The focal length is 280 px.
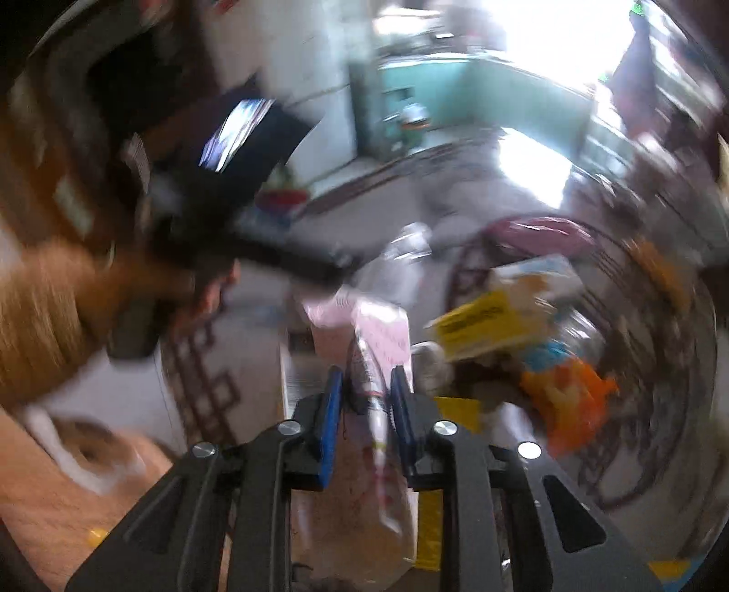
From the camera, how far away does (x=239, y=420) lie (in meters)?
0.24

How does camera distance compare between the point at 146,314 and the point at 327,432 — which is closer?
the point at 327,432

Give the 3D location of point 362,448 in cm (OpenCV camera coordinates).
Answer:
(-0.1, 5.7, 10.3)

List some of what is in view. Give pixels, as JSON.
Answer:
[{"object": "pink paper bag", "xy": [381, 339]}]

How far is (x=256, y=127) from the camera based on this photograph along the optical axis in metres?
0.11

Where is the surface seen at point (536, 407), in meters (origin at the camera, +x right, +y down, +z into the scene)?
(0.165, 0.098, 0.222)

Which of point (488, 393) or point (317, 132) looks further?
point (317, 132)

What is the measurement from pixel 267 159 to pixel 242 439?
0.24 m

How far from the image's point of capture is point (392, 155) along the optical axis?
1885 mm

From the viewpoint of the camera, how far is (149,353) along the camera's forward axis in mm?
146

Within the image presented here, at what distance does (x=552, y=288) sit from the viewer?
0.25 meters

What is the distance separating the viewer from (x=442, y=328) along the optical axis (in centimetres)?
24.3

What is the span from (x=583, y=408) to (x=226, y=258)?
0.29 metres

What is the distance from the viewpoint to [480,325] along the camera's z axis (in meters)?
0.22

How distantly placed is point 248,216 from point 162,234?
0.05m

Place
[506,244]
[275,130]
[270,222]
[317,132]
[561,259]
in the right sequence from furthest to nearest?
1. [317,132]
2. [506,244]
3. [561,259]
4. [270,222]
5. [275,130]

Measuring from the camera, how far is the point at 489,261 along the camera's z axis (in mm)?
324

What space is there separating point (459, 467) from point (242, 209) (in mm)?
143
